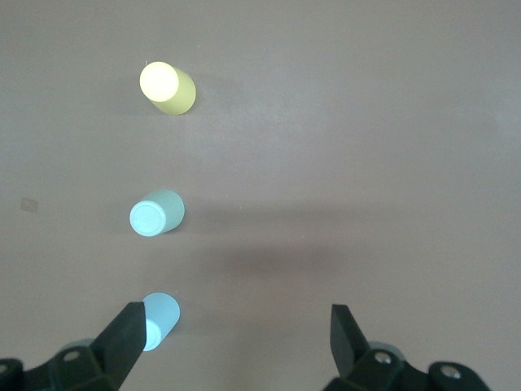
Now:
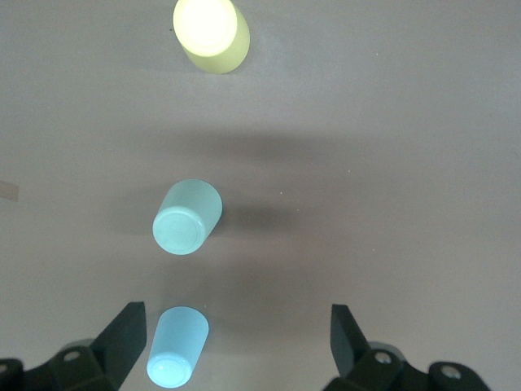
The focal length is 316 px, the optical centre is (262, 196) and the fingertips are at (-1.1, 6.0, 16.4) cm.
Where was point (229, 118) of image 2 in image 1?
[186, 144]
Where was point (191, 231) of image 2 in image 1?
[156, 218]
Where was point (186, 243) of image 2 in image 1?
[152, 227]
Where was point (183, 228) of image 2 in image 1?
[150, 216]
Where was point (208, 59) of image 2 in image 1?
[164, 104]
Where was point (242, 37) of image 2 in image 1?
[187, 89]
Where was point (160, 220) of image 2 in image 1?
[135, 210]
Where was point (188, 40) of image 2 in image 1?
[149, 92]
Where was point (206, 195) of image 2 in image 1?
[170, 197]
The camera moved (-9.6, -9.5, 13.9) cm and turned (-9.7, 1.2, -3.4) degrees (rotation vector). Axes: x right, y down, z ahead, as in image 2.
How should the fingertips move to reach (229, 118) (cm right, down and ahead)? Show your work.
Same point in image 1: (186, 144)
Lens distortion: small
With the camera's turn undone = (186, 144) rotated by (9.7, -1.2, 3.4) degrees = (180, 82)
Disparity in x = 180 - 229 = -49 px
Pixels from centre = 180 - 262 = -82 px
Depth = (focal length * move right - pixels from centre * move ahead) / disparity = (316 * (-9.6) - (-82) * 13.9) / (-49) = (-3033.6 - (-1139.8)) / (-49) = -1893.8 / (-49) = 38.6 cm
Right of the camera = (x - centre x) * depth / focal length = (229 - 262) * 38.6 / 316 = -4.0 cm
Down from the camera = (y - centre y) * depth / focal length = (118 - 196) * 38.6 / 316 = -9.5 cm
From the fingertips = (right, down, depth) - fingertips = (-4.0, -9.5, 38.6) - (-1.1, 6.0, 16.4) = (-2.9, -15.5, 22.2) cm
Would the fingertips close on that exact spot? no
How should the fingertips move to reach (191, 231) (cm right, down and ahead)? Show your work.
Same point in image 1: (156, 218)
Lens distortion: small
With the camera's turn undone = (156, 218) rotated by (9.7, -1.2, 3.4) degrees = (149, 158)
Disparity in y = 158 - 231 = -73 px
Pixels from centre = 158 - 196 = -38 px
Depth = (focal length * move down - pixels from centre * move ahead) / disparity = (316 * (-9.5) - (-38) * 13.9) / (-73) = (-3002 - (-528.2)) / (-73) = -2473.8 / (-73) = 33.9 cm
Right of the camera = (x - centre x) * depth / focal length = (191 - 262) * 33.9 / 316 = -7.6 cm
Down from the camera = (y - centre y) * depth / focal length = (231 - 196) * 33.9 / 316 = 3.8 cm
From the fingertips = (right, down, depth) - fingertips = (-7.6, 3.8, 33.9) - (-1.1, 6.0, 16.4) = (-6.5, -2.2, 17.5) cm
Would the fingertips close on that exact spot? no
